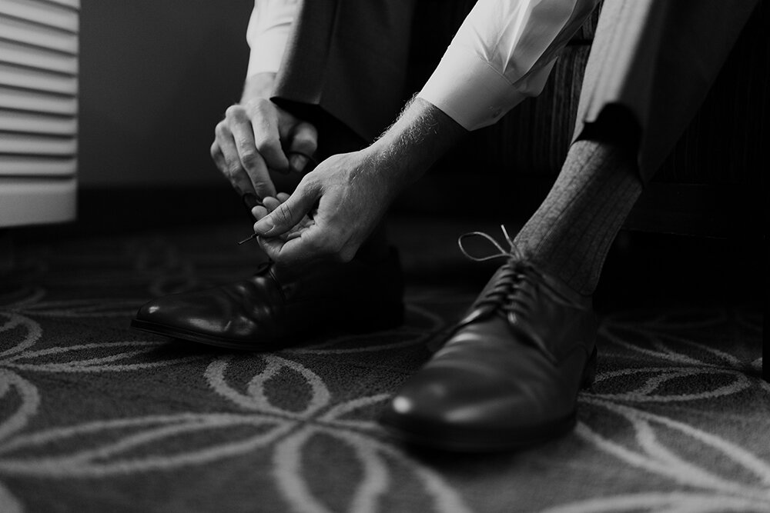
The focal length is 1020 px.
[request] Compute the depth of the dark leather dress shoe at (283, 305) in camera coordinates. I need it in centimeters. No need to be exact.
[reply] 103 centimeters
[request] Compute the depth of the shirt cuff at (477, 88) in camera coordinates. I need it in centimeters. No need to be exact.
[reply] 96 centimeters
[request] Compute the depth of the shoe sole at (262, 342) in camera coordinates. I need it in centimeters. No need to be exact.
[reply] 101 centimeters
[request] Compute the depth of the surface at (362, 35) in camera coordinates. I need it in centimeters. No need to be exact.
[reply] 107 centimeters
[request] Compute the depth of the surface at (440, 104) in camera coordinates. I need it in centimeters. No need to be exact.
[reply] 97 centimeters
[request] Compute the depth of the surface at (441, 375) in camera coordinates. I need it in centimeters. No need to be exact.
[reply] 79 centimeters
